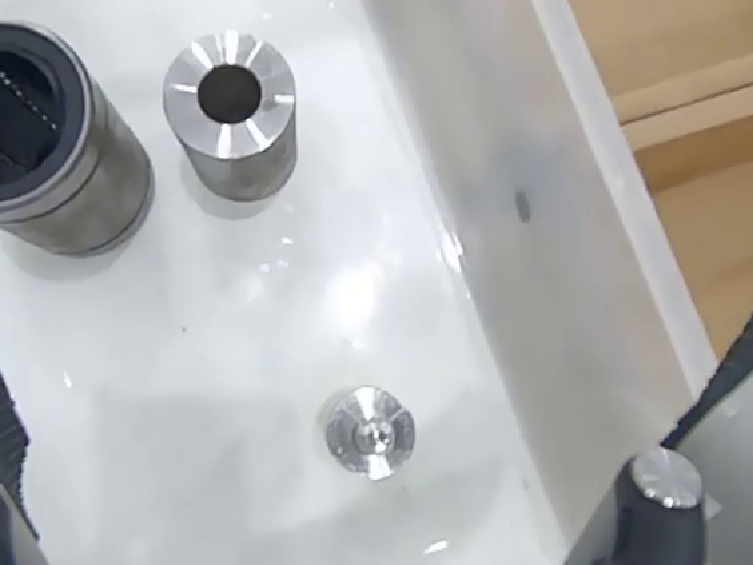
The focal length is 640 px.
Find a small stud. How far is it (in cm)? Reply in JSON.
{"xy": [373, 432], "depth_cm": 22.6}
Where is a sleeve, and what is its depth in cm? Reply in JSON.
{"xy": [232, 128], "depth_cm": 18.4}
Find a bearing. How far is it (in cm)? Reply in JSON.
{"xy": [20, 142], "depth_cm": 19.9}
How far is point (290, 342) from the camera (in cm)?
22.9
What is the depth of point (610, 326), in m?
0.155
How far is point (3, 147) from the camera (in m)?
0.195
